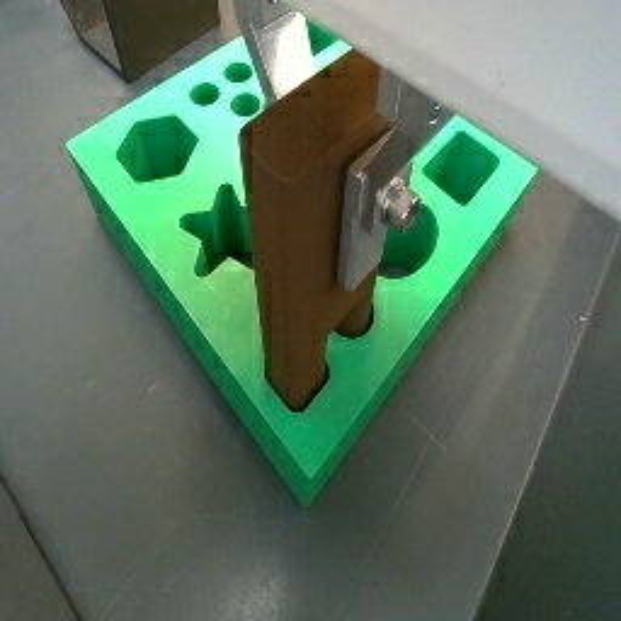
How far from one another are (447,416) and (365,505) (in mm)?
70

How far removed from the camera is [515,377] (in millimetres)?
253

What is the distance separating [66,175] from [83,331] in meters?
0.124

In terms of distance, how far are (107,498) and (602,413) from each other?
0.908 ft

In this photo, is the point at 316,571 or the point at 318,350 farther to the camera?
the point at 316,571

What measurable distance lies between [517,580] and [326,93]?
19.4 cm

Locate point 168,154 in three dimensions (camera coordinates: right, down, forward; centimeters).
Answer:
(-10.5, -9.3, 29.4)

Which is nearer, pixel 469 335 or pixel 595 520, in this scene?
pixel 595 520

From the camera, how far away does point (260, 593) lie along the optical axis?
0.643 ft

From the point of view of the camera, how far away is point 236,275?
0.213 metres

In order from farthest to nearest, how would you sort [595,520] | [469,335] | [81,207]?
1. [81,207]
2. [469,335]
3. [595,520]

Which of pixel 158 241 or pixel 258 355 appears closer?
pixel 258 355

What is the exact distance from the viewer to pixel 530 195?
32.6 centimetres

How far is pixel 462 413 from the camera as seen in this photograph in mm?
240

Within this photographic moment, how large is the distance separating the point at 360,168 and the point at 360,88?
0.026 meters

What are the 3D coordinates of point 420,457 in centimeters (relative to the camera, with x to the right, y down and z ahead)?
(7.1, 6.5, 22.8)

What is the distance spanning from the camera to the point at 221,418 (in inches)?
9.21

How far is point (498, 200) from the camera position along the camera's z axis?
252 mm

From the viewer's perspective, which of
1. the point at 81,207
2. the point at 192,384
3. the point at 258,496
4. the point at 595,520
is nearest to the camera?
the point at 595,520

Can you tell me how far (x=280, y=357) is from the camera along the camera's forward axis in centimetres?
16.9

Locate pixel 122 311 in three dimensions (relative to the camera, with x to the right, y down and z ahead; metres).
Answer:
(-0.126, -0.001, 0.263)

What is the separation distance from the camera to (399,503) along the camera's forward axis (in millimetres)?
217
